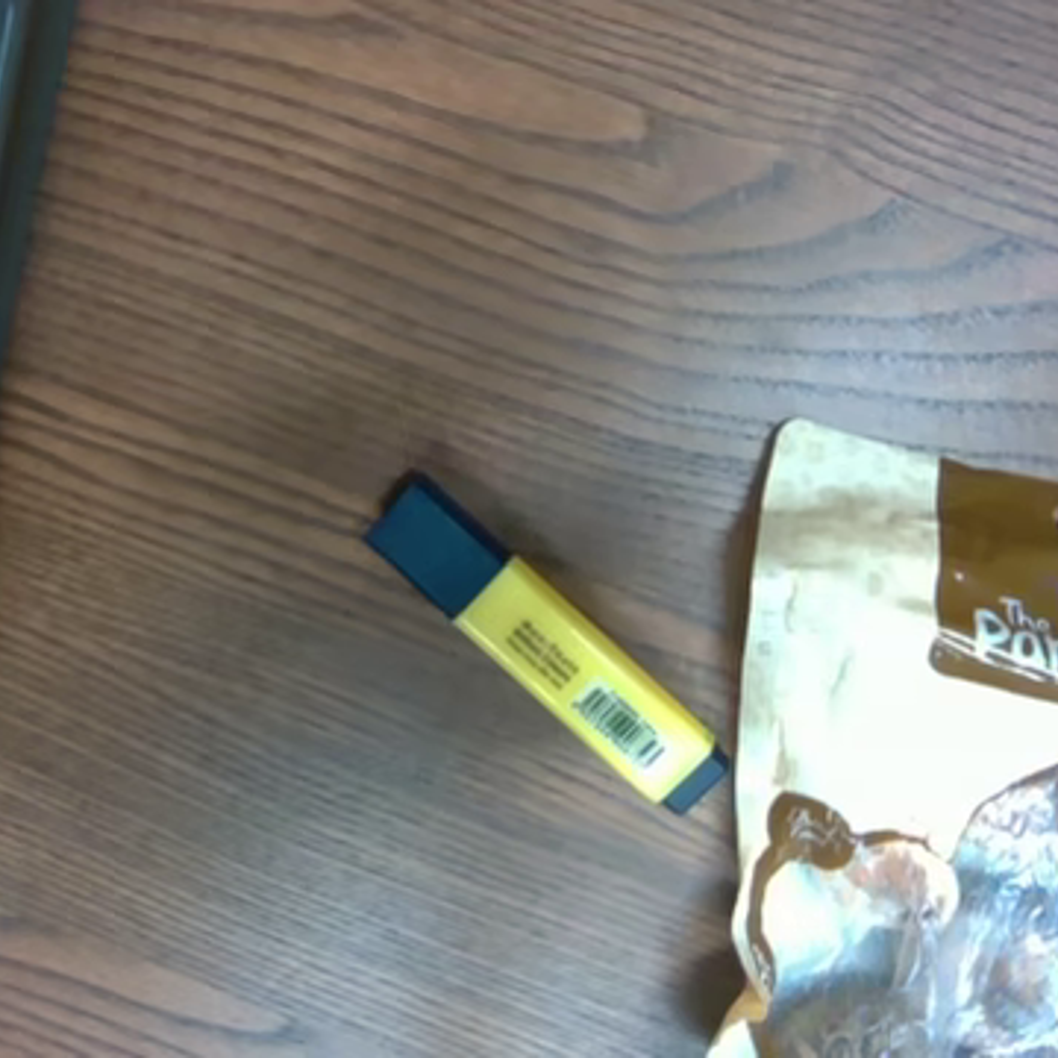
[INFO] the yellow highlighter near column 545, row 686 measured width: 2.6 cm.
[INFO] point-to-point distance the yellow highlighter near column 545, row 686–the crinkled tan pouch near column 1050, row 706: 12.2 cm.
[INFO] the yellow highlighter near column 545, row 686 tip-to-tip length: 11.8 cm.
